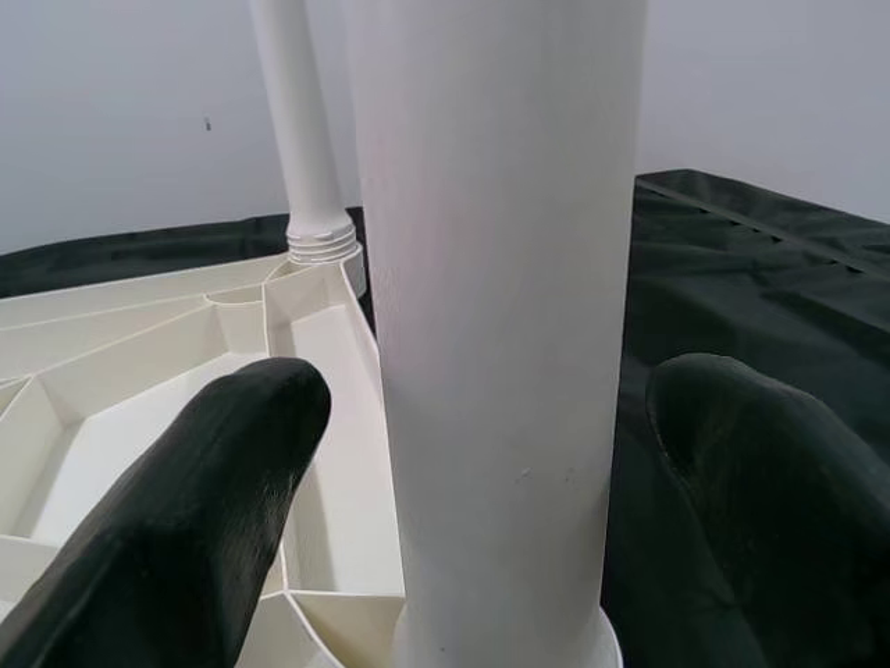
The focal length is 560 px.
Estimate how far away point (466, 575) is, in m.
0.090
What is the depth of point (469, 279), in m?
0.074
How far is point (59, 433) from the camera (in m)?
0.290
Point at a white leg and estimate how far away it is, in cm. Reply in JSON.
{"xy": [495, 105], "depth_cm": 6.6}
